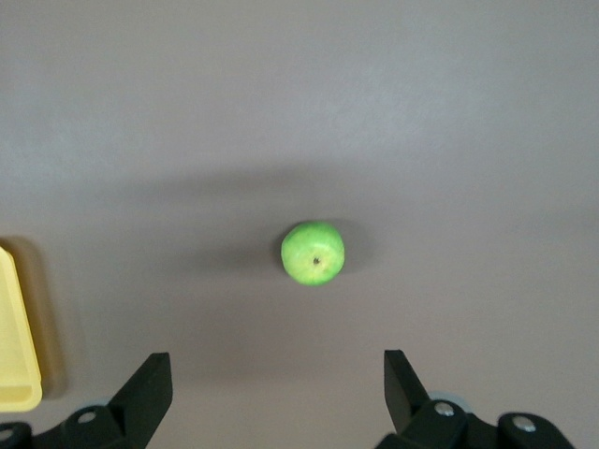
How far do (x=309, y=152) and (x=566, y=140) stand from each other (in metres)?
0.313

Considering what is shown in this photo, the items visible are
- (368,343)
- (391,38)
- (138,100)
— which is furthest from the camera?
(368,343)

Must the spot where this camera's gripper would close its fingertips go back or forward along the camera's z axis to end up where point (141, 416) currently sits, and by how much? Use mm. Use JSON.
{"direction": "back", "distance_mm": 43}

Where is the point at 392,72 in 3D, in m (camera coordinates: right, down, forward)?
(0.108, -0.183, 0.429)

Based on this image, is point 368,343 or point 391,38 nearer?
point 391,38

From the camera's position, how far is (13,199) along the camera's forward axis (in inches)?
19.36

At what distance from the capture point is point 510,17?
408 millimetres

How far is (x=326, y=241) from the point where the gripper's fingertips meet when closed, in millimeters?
262

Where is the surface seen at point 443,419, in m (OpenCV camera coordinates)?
(0.039, 0.054, 0.100)

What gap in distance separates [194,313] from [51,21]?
0.411 metres

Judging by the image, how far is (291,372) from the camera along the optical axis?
0.529 metres

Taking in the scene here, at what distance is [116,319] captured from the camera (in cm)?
52.5

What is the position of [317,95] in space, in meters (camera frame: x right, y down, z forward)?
(0.019, -0.158, 0.439)

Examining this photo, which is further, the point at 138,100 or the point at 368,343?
the point at 368,343

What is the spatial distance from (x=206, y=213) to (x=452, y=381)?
16.58 inches

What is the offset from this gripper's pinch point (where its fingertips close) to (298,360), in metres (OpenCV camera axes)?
(0.005, 0.136, 0.360)

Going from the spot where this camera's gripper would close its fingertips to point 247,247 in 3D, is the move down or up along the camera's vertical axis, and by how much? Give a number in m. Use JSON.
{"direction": "up", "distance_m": 0.031}

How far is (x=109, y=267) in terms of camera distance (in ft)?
1.665

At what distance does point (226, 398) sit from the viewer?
1.791 feet

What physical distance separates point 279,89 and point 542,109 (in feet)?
1.038

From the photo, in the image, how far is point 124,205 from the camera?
0.485m

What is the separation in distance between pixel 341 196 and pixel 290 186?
0.217ft

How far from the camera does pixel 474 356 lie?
507 mm

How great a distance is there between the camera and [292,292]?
50.0 cm

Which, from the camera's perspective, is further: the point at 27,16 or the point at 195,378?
the point at 195,378

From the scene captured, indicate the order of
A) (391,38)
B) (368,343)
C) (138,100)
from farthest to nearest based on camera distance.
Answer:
(368,343) > (138,100) > (391,38)

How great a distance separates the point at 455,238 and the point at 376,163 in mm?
143
